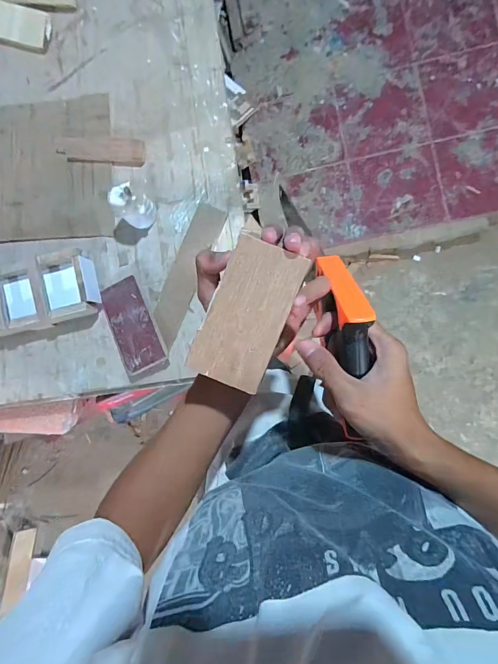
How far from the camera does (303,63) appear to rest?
4.391 feet

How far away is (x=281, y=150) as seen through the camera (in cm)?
132.4

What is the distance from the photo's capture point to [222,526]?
273 millimetres

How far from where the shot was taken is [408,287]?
1364 millimetres

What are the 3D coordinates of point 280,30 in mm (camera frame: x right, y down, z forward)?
(115, -1119, 1341)

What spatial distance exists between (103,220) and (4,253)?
0.25 meters

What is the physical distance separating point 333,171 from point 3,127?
1008mm

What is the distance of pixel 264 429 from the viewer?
1.457 feet

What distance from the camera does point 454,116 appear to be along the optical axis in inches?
49.22

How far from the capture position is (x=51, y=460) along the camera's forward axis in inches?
58.69

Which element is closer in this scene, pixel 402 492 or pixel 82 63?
pixel 402 492

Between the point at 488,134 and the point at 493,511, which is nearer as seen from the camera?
the point at 493,511

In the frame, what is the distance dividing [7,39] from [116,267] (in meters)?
0.56

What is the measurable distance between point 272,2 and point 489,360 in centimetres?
155.9

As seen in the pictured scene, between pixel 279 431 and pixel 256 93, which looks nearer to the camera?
pixel 279 431

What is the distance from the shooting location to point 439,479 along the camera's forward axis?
0.925ft

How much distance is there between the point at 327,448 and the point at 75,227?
0.72 metres

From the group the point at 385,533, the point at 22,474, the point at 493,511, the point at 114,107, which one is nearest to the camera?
the point at 385,533

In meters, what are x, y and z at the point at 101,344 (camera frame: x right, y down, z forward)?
(-0.321, 0.028, 0.762)

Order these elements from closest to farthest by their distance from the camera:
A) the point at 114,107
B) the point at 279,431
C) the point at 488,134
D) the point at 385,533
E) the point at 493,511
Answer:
the point at 385,533
the point at 493,511
the point at 279,431
the point at 114,107
the point at 488,134

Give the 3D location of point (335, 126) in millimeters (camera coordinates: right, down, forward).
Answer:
(314, -745, 1307)

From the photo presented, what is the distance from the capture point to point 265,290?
283mm

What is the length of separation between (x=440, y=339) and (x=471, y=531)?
124.8 cm
